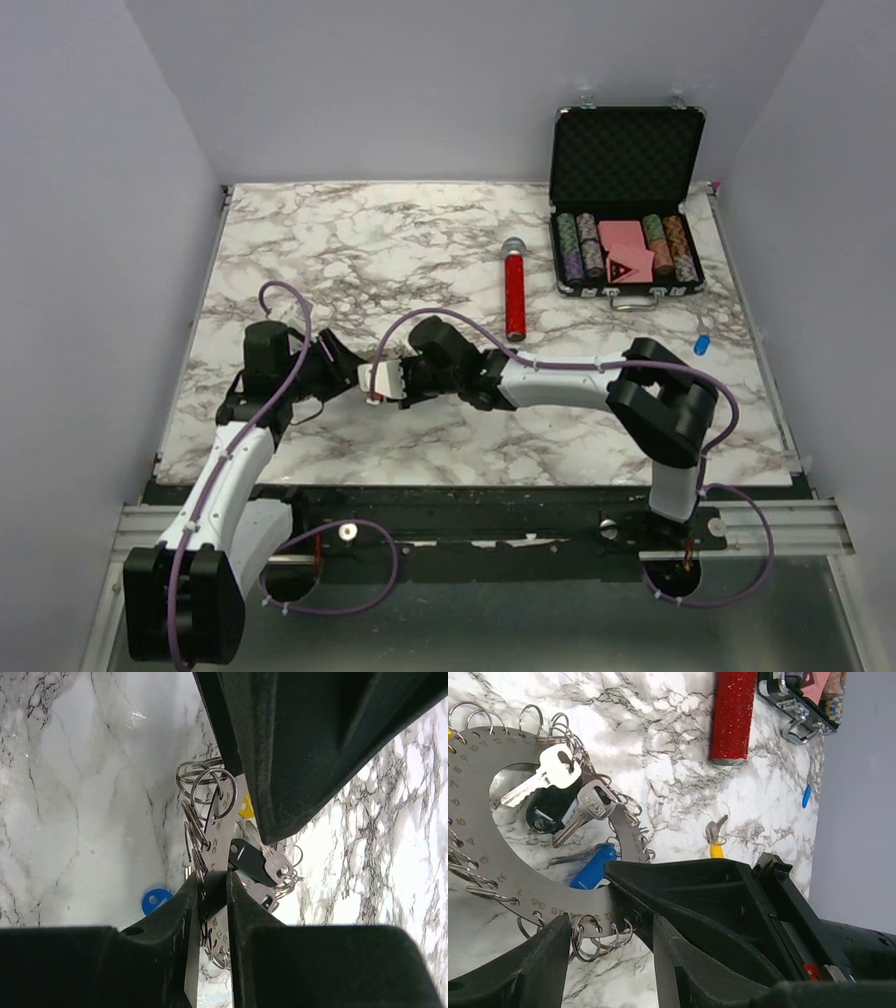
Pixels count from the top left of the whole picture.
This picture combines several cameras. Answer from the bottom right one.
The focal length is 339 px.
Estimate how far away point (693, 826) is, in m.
0.373
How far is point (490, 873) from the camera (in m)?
0.146
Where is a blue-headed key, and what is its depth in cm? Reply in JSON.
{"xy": [595, 866], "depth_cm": 25.2}
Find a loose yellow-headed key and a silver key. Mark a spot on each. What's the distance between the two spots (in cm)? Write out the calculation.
Loose yellow-headed key: at (717, 847), depth: about 41.5 cm
Silver key: at (544, 768), depth: about 20.3 cm
Difference across the image: about 16.4 cm
Depth difference = 41.5 - 20.3 = 21.2 cm
Distance = sqrt(difference across the image^2 + depth difference^2) = sqrt(16.4^2 + 21.2^2) = 26.8 cm
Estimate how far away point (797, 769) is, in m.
0.599
